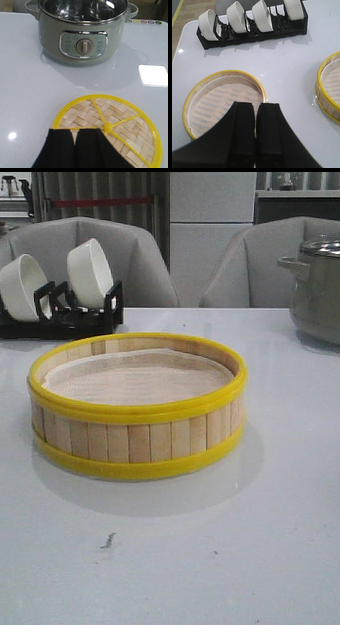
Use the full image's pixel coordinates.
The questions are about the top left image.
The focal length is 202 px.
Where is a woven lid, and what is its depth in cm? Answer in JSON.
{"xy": [115, 130], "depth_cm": 40.2}
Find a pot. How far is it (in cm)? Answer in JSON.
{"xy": [82, 31], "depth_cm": 48.5}
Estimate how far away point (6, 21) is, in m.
0.74
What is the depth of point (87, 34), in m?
0.49
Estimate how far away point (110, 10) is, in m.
0.54
